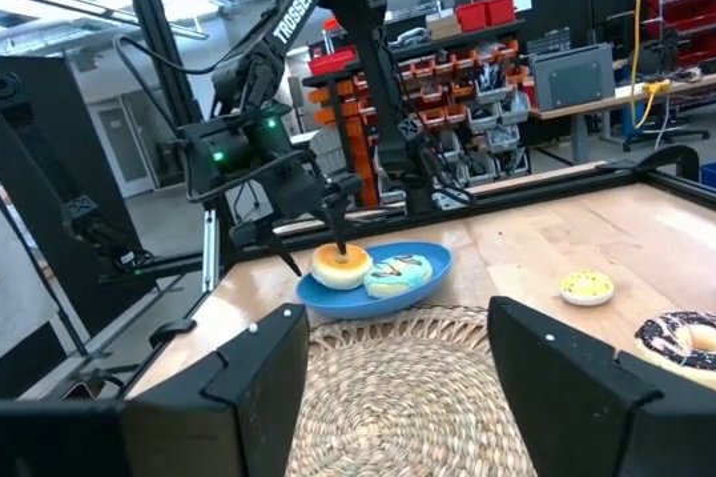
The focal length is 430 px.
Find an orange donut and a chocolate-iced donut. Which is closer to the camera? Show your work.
Orange donut: pixel (337, 269), depth ≈ 54.3 cm
Chocolate-iced donut: pixel (704, 344), depth ≈ 30.1 cm
Depths: 30.1 < 54.3
Closer to the camera: chocolate-iced donut
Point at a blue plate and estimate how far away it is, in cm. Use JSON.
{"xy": [340, 304], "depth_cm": 51.2}
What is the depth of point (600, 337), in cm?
37.4
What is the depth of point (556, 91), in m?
2.14
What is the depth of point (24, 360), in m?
2.17
